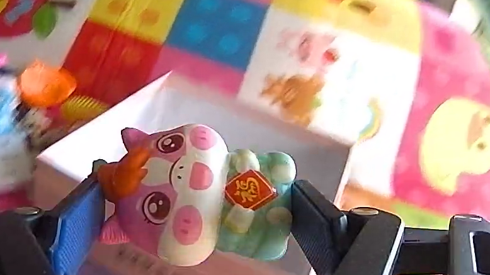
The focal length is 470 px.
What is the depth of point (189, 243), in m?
0.120
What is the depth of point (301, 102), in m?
0.517
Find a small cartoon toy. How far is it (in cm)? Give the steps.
Pixel: (165, 189)
Edges: (101, 184), (224, 199)
Span in pixels = √((224 - 101)² + (199 - 184)²) = 124 px
Actual span ≈ 3.4 cm
Depth = focal length × actual span / span in pixels = 470 × 3.4 / 124 = 12.9 cm
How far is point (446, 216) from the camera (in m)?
0.465
